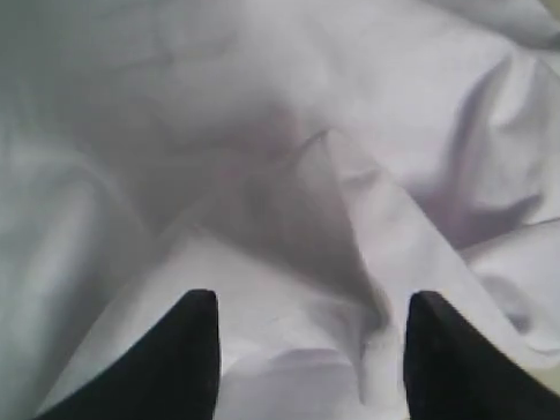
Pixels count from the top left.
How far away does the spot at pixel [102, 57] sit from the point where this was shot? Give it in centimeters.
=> 20.1 centimeters
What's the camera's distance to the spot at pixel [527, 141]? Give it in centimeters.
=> 18.6 centimeters
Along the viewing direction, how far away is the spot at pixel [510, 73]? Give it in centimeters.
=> 18.8 centimeters
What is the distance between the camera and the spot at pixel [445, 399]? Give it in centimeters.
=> 9.2 centimeters
